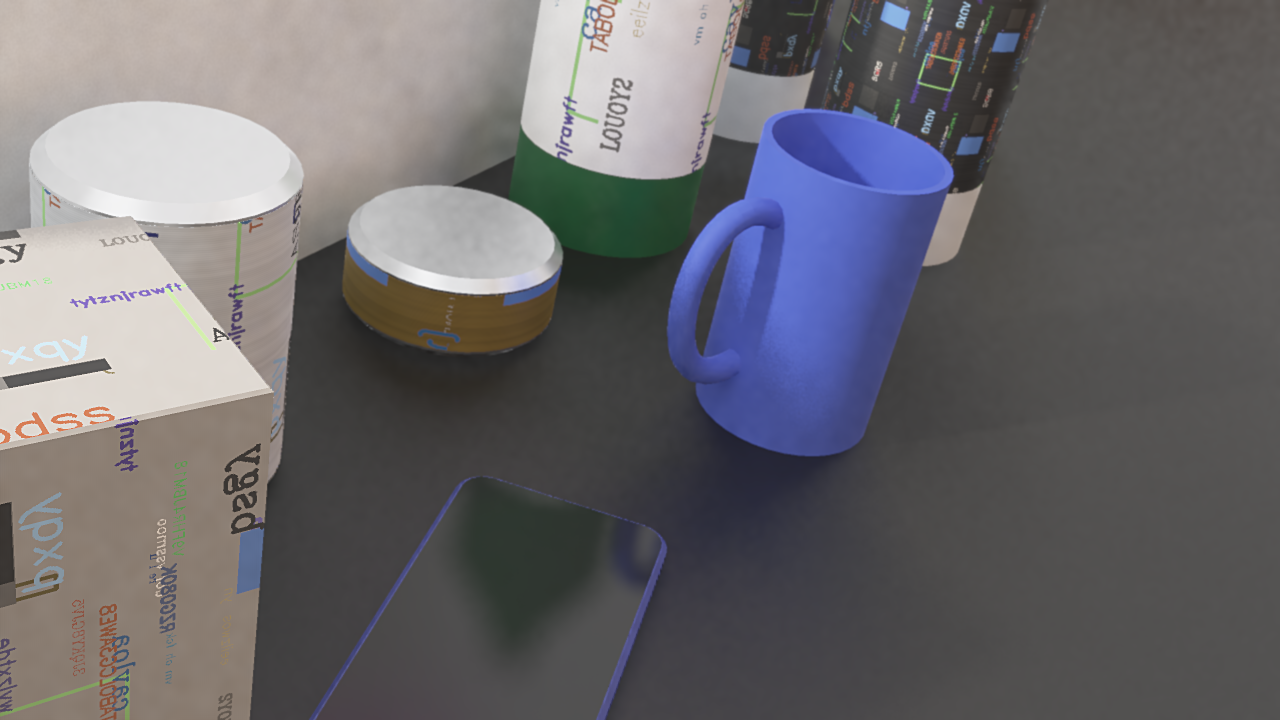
Question: Is the separation between the mug located at (x=810, y=280) and the camera under 0.3 m? (Y/N)
Answer: N.

Question: How far off is the can located at (x=451, y=270) from whoever took this picture, in meters?
Answer: 0.524 m.

Question: What depth does the camera see point (x=179, y=187) at, in meters?
Answer: 0.379 m.

Question: Camera distance of point (x=742, y=319), in meters?
Answer: 0.514 m.

Question: What's the distance between the mug located at (x=810, y=280) and point (x=179, y=187), in meters?
Answer: 0.217 m.

